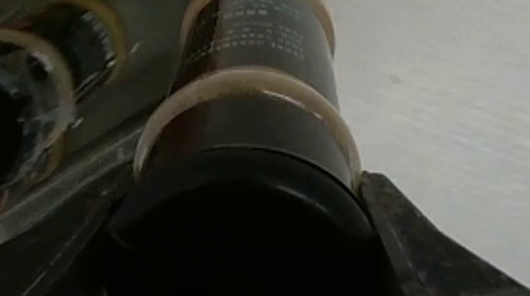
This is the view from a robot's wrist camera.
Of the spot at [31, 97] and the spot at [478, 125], the spot at [478, 125] is lower.
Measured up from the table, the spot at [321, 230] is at 7.7 in.
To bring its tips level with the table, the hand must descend 6.1 in.
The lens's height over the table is 11.6 in.
